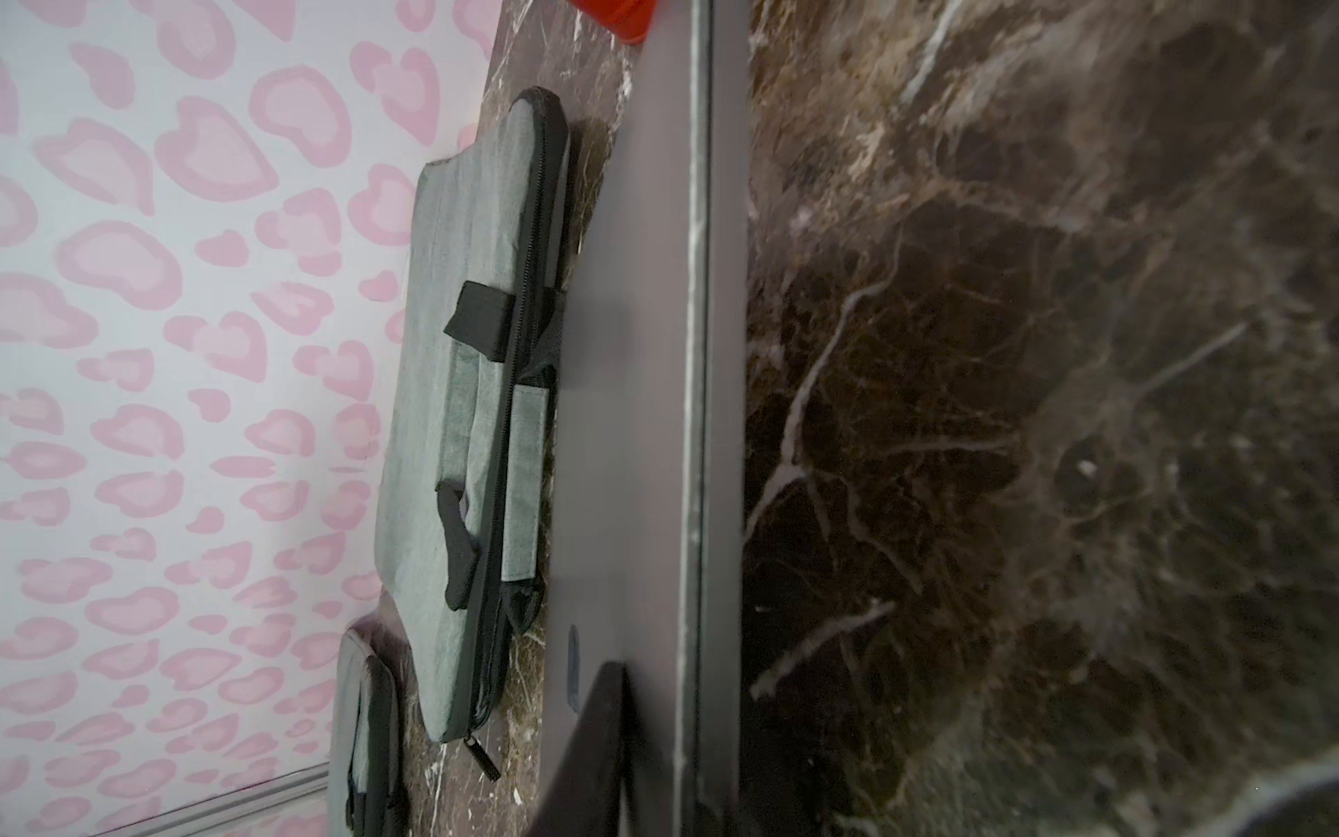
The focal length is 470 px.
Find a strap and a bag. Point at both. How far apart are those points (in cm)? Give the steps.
Strap: at (481, 321), depth ~ 27.4 cm
Bag: at (457, 513), depth ~ 29.8 cm
Offset across the image ~ 11.2 cm
Depth offset = 29.8 - 27.4 = 2.4 cm
Distance = sqrt(offset across the image**2 + depth offset**2) = sqrt(11.2**2 + 2.4**2) = 11.5 cm
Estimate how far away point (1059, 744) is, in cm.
10.1
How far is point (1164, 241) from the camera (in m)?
0.093
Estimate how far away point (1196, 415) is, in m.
0.089
